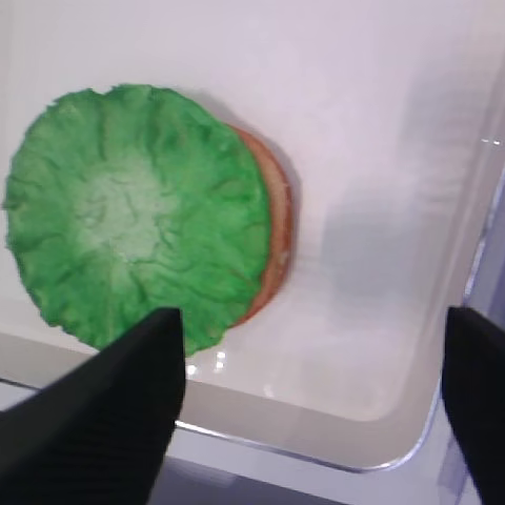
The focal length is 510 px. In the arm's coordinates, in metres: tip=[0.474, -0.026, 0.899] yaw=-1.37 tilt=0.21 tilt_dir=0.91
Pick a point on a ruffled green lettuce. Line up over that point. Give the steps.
Ruffled green lettuce: pixel (137, 205)
Where the gripper would land: (346, 237)
Error right in the picture: about -0.089 m
Error up in the picture: about 0.015 m
Picture right, in the arm's axes = (cos(yaw), sin(yaw)) = (cos(-1.37), sin(-1.37)) = (0.199, -0.980)
Picture up, in the arm's axes = (-sin(yaw), cos(yaw)) = (0.980, 0.199)
Move = error right * picture right + error up * picture up = -0.089 * (0.199, -0.980) + 0.015 * (0.980, 0.199) = (-0.003, 0.090) m
New position = tip + move = (0.474, -0.026) + (-0.003, 0.090) = (0.471, 0.064) m
Distance to move = sqrt((-0.003)^2 + 0.090^2) = 0.090 m
Lined up already (within 0.02 m)? 0.090 >= 0.02, so no
